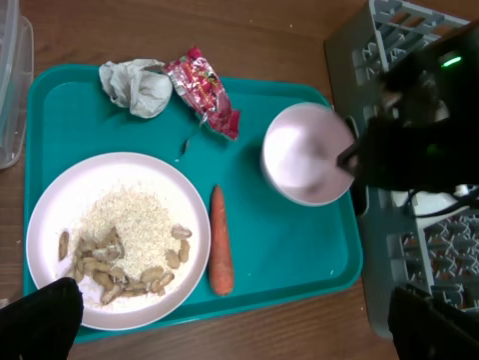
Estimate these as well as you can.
### During a left-to-right gripper sweep in the camera's view, is the white tissue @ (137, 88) reached after or before the gripper's present spot?
Before.

### Annotating this image, I draw a line starting at the white tissue and ending at the gripper. Does it head left or right?
Right.

